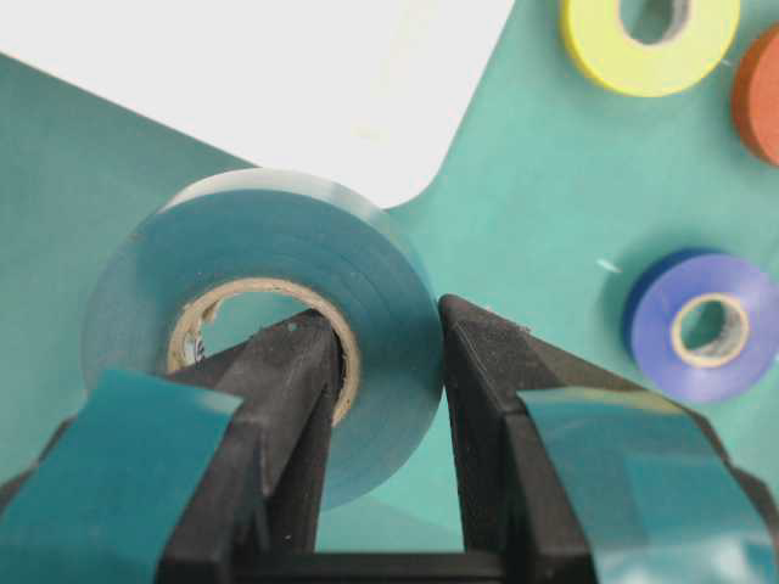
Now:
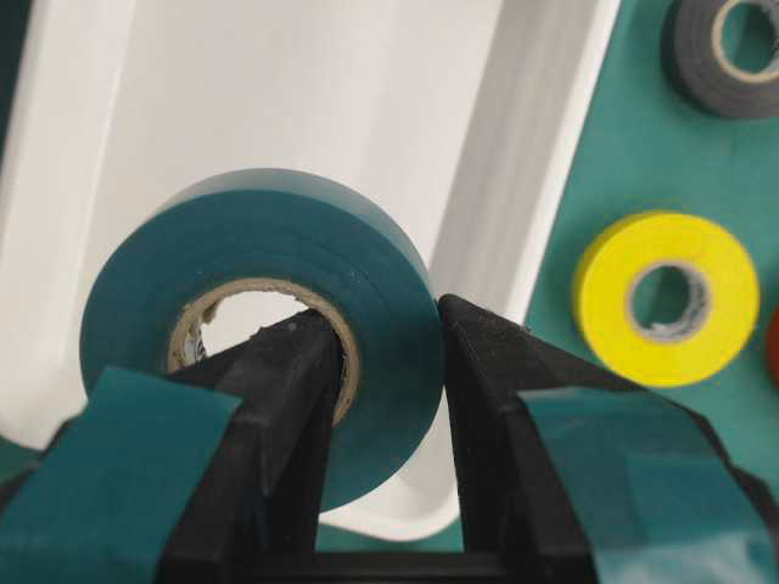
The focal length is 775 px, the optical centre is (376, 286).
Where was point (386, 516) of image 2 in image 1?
[351, 184]
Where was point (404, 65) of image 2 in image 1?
out of view
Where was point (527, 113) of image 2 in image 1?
out of view
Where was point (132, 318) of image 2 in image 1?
moved
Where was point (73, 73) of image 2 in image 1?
out of view
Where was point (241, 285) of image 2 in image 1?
moved
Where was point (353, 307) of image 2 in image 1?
moved
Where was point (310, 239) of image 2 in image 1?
moved
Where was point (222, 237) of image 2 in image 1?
moved
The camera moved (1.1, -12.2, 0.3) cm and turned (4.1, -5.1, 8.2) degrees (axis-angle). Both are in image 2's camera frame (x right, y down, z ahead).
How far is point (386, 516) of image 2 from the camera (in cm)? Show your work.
Same point in image 1: (351, 184)
Lens distortion: small
Corrected for the turn = (351, 184) rotated by (-4.1, 5.1, -8.2) degrees = (410, 239)
Disparity in y = 239 − 516 = -277 px
Pixels from centre = 239 − 286 = -47 px
Depth = (focal length × move down − pixels from centre × move ahead) ÷ disparity = (775 × (-12.2) − (-47) × 0.3) ÷ (-277) = (-9455 − (-14.1)) ÷ (-277) = -9440.9 ÷ (-277) = 34.1 cm
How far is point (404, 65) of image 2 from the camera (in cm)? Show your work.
Same point in image 1: out of view, so can't triangulate
Depth ≈ 33.9 cm
